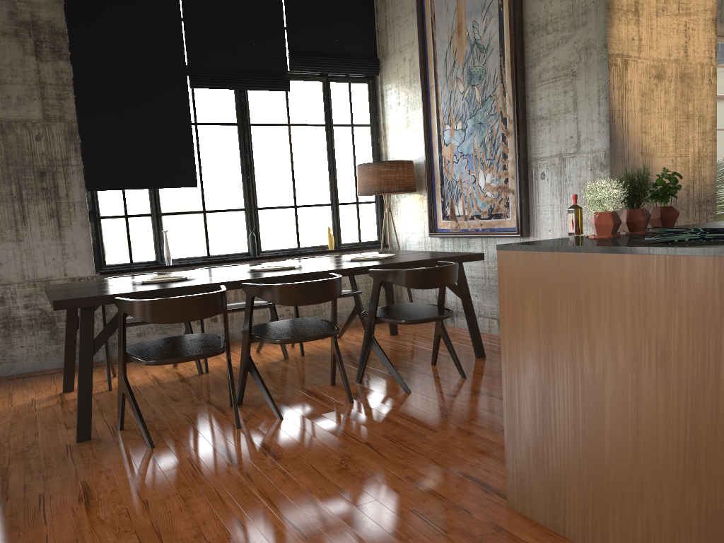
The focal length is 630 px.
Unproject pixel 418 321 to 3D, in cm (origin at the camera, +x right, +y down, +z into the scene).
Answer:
(46, 24, 502)

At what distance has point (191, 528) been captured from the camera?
3005 mm

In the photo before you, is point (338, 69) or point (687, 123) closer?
point (687, 123)

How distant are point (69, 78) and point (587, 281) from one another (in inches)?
246

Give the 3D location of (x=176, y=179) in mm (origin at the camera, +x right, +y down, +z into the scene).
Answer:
(-2163, -1303, 7303)

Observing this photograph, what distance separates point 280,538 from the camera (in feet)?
9.37

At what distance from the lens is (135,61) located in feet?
22.9

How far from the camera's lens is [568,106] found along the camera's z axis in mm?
5732

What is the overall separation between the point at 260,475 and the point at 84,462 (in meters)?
1.24

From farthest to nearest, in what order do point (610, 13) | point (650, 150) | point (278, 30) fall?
point (278, 30)
point (650, 150)
point (610, 13)

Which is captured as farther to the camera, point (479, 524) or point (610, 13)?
point (610, 13)

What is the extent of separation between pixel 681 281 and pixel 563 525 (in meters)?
1.23

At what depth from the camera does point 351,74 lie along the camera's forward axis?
835 cm

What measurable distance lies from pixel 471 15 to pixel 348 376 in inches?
159

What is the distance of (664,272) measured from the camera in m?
2.13

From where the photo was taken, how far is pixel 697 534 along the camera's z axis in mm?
2139

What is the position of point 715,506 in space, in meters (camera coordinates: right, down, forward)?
(1.17, 0.71, 2.07)

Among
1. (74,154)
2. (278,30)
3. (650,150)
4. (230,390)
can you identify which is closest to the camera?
(230,390)

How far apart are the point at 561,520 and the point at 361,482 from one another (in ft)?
3.63

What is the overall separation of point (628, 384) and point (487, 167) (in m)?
4.72

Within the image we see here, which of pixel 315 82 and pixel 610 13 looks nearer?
pixel 610 13

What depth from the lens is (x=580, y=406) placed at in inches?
100.0

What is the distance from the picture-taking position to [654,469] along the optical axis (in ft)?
7.42
